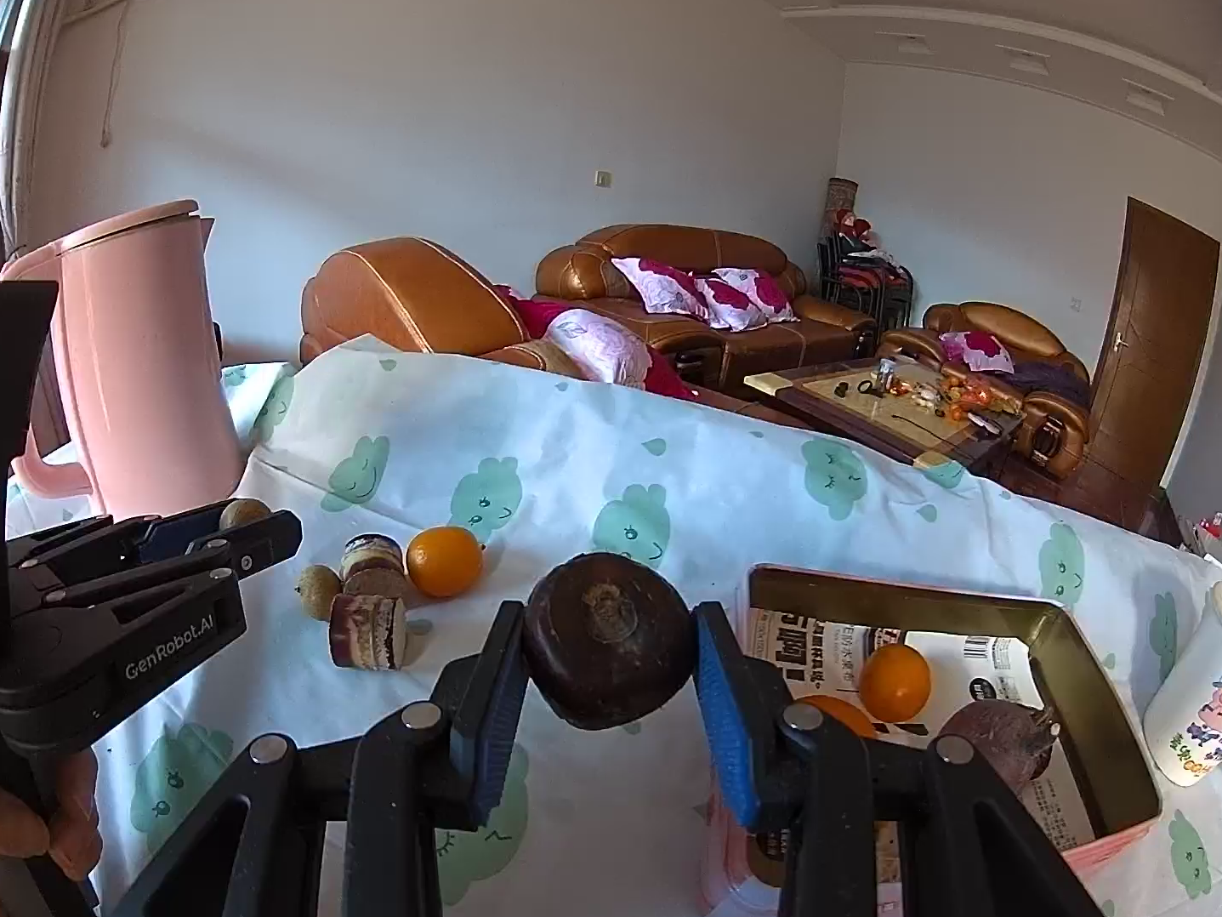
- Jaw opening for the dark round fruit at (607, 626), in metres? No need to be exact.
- Around 0.04 metres, I'd say.
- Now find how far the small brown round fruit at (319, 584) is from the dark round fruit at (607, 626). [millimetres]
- About 181 millimetres apart.
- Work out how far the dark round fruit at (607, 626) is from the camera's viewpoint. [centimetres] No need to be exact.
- Estimated at 11 centimetres.
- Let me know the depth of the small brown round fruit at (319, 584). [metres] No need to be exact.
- That's 0.22 metres.
